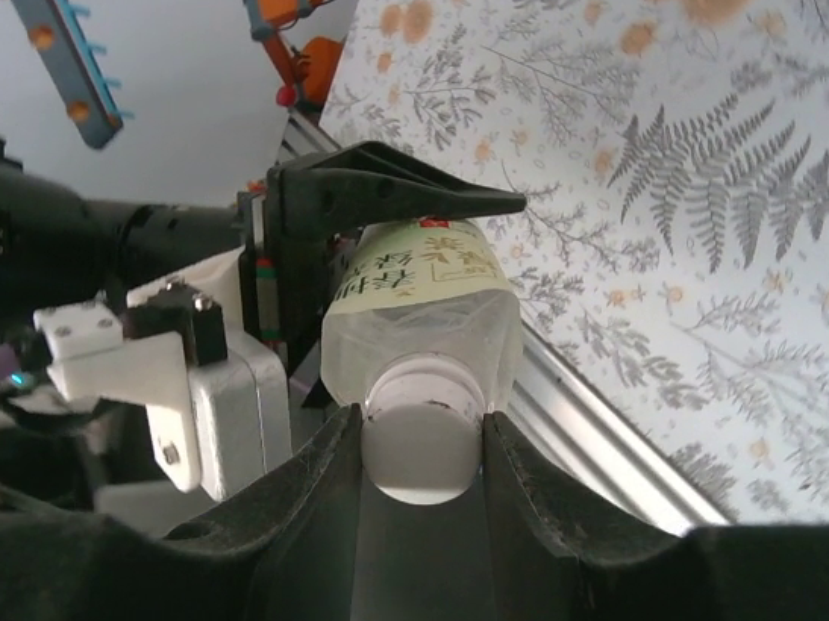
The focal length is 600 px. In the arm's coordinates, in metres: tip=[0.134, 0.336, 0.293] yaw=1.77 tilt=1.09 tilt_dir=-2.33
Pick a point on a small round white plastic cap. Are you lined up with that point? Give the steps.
Small round white plastic cap: at (425, 403)
Spot straight below the gripper: (795, 359)
Error right in the image: about 0.013 m (as if seen from straight overhead; perspective puts the point's pixel left of the landing spot)
Error up in the image: about 0.007 m (as if seen from straight overhead; perspective puts the point's pixel below the landing spot)
Image right, in the arm's axes = (cos(yaw), sin(yaw)) = (cos(1.77), sin(1.77)) = (-0.198, 0.980)
Image up, in the arm's axes = (-sin(yaw), cos(yaw)) = (-0.980, -0.198)
Move = error right * image right + error up * image up = 0.013 * (-0.198, 0.980) + 0.007 * (-0.980, -0.198) = (-0.009, 0.011) m
New position = tip + move = (0.134, 0.336) + (-0.009, 0.011) = (0.125, 0.347) m
Length of the move = sqrt((-0.009)^2 + 0.011^2) = 0.014 m
Lined up (within 0.02 m)? 0.014 < 0.02, so yes
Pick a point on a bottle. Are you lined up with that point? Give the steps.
Bottle: at (422, 324)
Spot straight below the gripper: (795, 359)
Error right in the image: about -0.013 m
Error up in the image: about 0.023 m
Image right, in the arm's axes = (cos(yaw), sin(yaw)) = (cos(1.77), sin(1.77)) = (-0.198, 0.980)
Image up, in the arm's axes = (-sin(yaw), cos(yaw)) = (-0.980, -0.198)
Move = error right * image right + error up * image up = -0.013 * (-0.198, 0.980) + 0.023 * (-0.980, -0.198) = (-0.020, -0.017) m
New position = tip + move = (0.134, 0.336) + (-0.020, -0.017) = (0.114, 0.319) m
Length of the move = sqrt((-0.020)^2 + (-0.017)^2) = 0.026 m
Lined up (within 0.02 m)? 0.026 >= 0.02, so no
